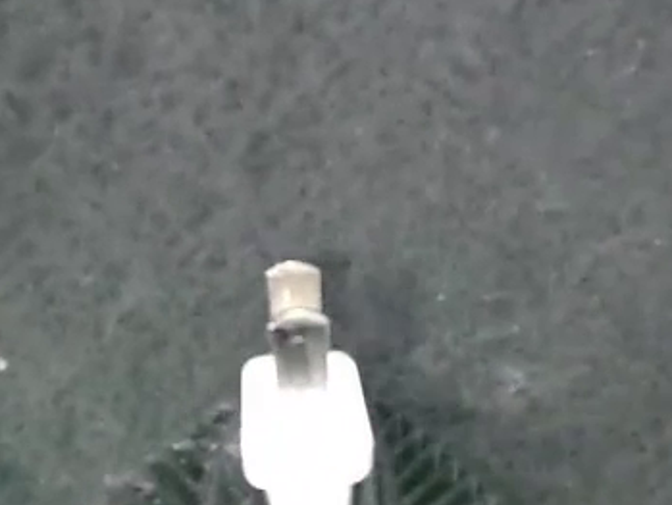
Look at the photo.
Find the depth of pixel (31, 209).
11.0 centimetres
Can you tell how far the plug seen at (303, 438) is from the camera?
10.7 centimetres
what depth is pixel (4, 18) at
10.4 centimetres
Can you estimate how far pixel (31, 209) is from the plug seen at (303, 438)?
4.4 centimetres
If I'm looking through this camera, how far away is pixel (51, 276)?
11.3 centimetres
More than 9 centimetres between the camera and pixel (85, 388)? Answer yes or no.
yes
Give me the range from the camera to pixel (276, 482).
10.7 centimetres
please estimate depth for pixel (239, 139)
10.9 centimetres
